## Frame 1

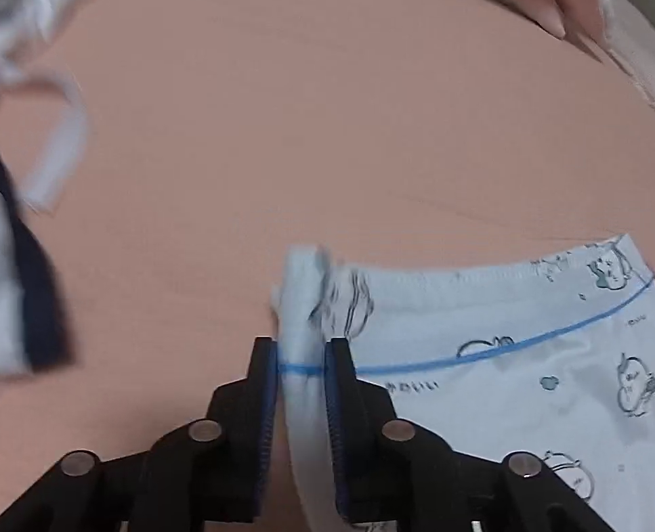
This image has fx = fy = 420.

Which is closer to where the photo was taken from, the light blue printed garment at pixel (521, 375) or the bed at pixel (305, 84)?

the light blue printed garment

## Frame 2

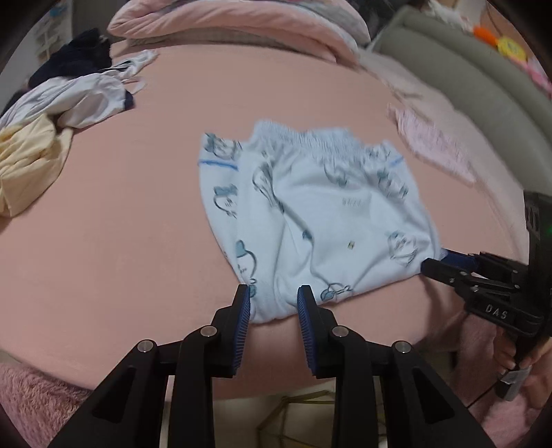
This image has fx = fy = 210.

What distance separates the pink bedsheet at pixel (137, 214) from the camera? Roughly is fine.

The depth is 16 centimetres.

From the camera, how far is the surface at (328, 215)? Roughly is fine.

I'd estimate 16 centimetres.

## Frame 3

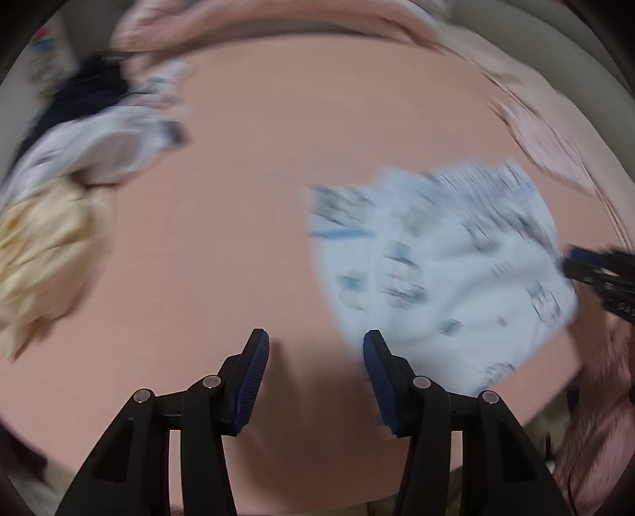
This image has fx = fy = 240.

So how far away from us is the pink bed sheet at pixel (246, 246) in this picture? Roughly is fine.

Looks like 17 centimetres.

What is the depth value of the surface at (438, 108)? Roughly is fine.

About 26 centimetres.

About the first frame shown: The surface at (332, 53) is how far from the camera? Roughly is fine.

Looks like 27 centimetres.

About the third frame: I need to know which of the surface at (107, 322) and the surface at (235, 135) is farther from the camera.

I think the surface at (235, 135).

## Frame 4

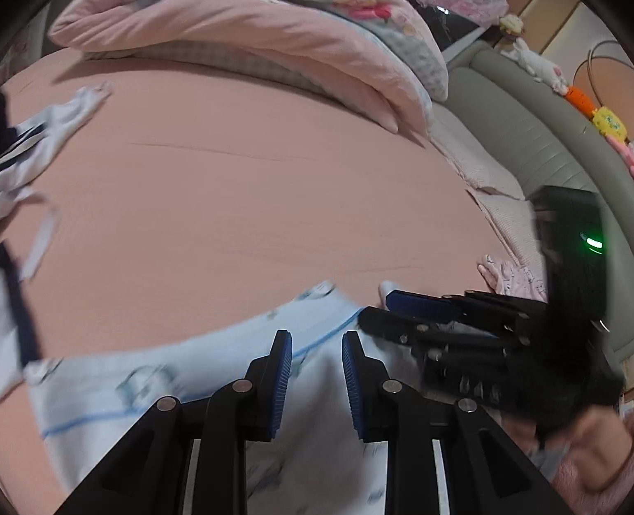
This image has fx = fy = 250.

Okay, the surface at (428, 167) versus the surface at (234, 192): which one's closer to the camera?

It looks like the surface at (234, 192) is nearer.

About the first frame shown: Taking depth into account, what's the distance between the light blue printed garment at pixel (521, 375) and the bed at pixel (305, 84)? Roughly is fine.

Somewhere around 20 centimetres.

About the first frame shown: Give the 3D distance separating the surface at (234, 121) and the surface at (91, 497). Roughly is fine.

Approximately 19 centimetres.

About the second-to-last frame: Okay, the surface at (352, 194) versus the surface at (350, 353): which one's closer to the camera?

It's the surface at (350, 353).

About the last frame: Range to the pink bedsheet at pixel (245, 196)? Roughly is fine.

About 18 centimetres from the camera.

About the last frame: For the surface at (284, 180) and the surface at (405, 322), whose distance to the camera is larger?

It would be the surface at (284, 180).

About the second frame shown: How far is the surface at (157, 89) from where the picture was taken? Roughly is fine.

The camera is 26 centimetres from the surface at (157, 89).

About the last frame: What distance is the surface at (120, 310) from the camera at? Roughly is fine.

Looks like 10 centimetres.

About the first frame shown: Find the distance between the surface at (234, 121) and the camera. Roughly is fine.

21 centimetres, roughly.

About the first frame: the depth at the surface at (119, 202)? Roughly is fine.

Depth: 17 centimetres.

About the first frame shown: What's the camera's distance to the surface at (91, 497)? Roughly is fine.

6 centimetres from the camera.

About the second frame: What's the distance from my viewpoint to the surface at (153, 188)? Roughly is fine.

Maybe 17 centimetres.

